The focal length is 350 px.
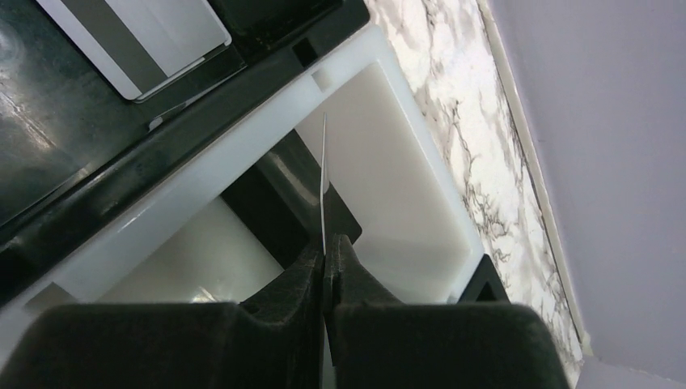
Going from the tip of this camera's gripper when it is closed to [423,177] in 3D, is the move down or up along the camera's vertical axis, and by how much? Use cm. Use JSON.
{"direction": "up", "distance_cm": 2.7}

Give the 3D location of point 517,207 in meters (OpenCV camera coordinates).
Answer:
(0.181, 0.011, 0.368)

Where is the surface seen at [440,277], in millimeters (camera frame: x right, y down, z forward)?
(45, 38, 166)

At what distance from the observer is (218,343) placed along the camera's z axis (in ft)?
0.10

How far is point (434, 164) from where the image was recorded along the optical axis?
14.9cm

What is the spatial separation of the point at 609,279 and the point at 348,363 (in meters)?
0.55

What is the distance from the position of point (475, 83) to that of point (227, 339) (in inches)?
12.93

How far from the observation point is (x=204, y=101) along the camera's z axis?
3.48 inches

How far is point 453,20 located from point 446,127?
9.1 cm

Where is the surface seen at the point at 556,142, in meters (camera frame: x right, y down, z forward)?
(0.236, -0.061, 0.388)

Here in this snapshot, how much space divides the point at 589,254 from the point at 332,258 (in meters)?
0.46

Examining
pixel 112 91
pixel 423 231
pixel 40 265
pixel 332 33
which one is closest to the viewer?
pixel 40 265

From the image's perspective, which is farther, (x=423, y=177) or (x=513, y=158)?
(x=513, y=158)

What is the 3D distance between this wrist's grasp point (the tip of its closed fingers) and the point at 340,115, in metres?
0.06

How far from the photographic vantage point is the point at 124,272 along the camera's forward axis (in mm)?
78

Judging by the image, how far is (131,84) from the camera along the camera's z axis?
5.48 inches

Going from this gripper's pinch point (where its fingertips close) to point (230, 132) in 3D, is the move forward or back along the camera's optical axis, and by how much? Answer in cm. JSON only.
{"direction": "back", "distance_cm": 5.7}

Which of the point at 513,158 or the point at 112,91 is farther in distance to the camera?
the point at 513,158

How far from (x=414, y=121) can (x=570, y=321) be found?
48.0 centimetres

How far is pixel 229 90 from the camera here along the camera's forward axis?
0.09m

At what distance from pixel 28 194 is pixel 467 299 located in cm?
18.2

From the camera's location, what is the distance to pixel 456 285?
162 mm

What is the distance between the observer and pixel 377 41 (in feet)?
0.41

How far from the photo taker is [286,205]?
7.36 inches

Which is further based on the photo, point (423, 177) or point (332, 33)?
point (423, 177)

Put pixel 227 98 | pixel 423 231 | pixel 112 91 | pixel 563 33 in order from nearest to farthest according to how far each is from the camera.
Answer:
pixel 227 98 → pixel 112 91 → pixel 423 231 → pixel 563 33

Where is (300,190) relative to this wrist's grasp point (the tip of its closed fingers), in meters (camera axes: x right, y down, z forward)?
(-0.018, -0.022, 0.043)
